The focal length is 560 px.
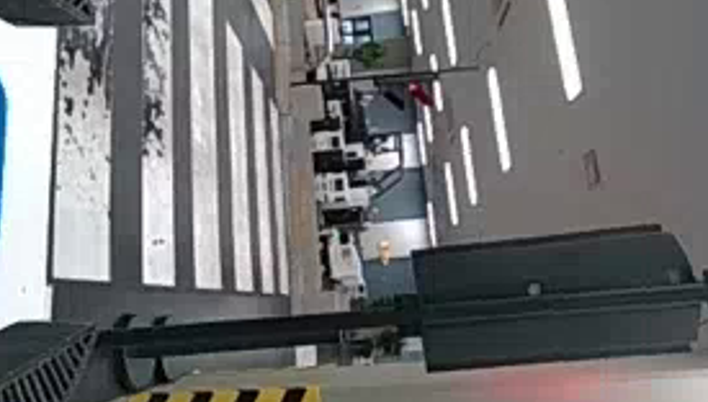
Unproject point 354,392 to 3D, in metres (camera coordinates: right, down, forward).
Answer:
(-0.008, 0.745, 2.230)

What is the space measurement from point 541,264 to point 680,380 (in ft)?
3.173

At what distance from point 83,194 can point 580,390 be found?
1.993m

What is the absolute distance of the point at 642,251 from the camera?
5.356 feet

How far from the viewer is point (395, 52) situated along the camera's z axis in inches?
372.44

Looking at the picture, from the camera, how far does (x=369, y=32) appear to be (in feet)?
31.264

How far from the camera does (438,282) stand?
1.623 metres

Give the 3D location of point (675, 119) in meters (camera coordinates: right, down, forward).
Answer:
(1.716, -0.443, 3.171)

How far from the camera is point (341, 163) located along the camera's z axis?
8.318 metres

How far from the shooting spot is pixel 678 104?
3136 millimetres

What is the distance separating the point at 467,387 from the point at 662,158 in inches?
77.49

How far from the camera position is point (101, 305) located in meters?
2.107

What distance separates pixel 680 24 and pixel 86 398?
3276mm

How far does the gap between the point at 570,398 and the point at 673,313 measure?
73.8 cm

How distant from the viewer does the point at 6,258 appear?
46.8 centimetres

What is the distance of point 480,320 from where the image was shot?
156.0 cm

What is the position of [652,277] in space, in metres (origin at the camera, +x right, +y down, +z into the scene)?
(0.793, 0.200, 1.598)

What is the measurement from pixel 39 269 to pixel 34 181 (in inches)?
3.41
